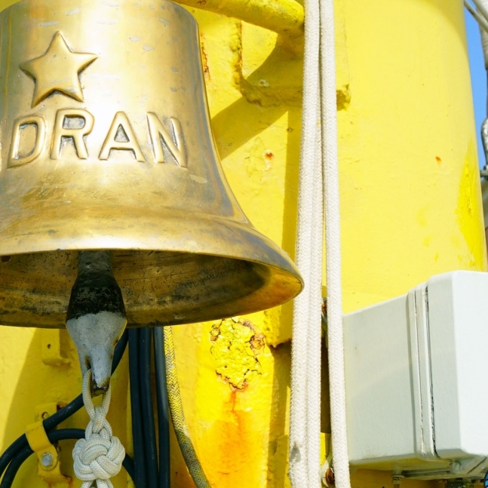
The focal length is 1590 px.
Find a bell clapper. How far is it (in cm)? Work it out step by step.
Location: (96, 317)
Edges: (95, 252), (96, 394)
Size in pixels = √((96 − 95)² + (394 − 252)²) = 142 px
Real size ≈ 9.8 cm
Distance = focal length × real size ÷ size in pixels = 1590 × 9.8 ÷ 142 = 109.7 cm
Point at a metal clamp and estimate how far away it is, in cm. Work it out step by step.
Location: (45, 446)
Edges: (38, 408), (52, 483)
Size in pixels = √((52 − 38)² + (483 − 408)²) = 76 px
Real size ≈ 6.7 cm
Distance = focal length × real size ÷ size in pixels = 1590 × 6.7 ÷ 76 = 140.2 cm
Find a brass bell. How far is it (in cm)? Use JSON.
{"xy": [95, 174], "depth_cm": 108.6}
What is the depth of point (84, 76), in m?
1.129
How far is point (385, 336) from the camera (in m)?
1.284
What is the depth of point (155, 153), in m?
1.111
